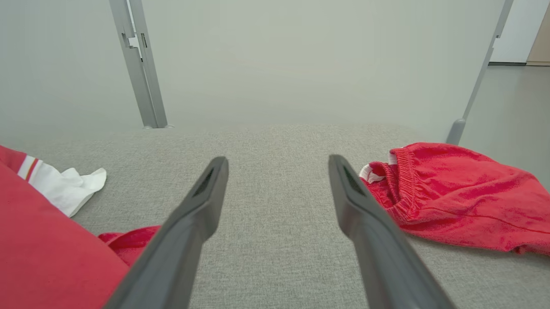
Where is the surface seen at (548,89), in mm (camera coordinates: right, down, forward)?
(2662, -628, 2366)

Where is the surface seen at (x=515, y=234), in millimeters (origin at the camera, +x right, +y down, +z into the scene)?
(227, 76, 239)

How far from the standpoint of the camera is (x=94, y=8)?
0.585 metres

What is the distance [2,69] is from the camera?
63.2 centimetres

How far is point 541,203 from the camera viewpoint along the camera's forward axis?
10.09 inches

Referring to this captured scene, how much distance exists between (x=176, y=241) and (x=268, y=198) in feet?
0.737

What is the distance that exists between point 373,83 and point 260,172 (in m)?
0.577

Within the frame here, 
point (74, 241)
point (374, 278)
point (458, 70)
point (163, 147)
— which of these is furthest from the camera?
point (458, 70)

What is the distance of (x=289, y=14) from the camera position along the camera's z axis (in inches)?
24.94

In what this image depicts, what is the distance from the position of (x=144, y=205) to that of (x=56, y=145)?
25.5cm

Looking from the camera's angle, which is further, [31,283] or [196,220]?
[31,283]

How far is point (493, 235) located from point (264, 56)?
2.005 feet

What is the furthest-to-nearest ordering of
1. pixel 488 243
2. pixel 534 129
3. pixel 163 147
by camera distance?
1. pixel 534 129
2. pixel 163 147
3. pixel 488 243

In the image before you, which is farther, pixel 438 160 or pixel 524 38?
pixel 524 38

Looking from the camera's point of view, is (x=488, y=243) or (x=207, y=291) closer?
(x=207, y=291)

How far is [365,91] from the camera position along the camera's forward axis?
2.507ft

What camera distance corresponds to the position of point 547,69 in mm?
2687

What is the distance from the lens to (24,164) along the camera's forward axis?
26.4 centimetres

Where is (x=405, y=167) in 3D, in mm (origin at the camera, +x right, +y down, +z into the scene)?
(147, 14, 290)

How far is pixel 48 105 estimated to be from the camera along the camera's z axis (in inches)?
27.45

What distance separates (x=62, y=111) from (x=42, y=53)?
168mm

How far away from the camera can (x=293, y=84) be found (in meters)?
0.734

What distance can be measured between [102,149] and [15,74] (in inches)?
22.23
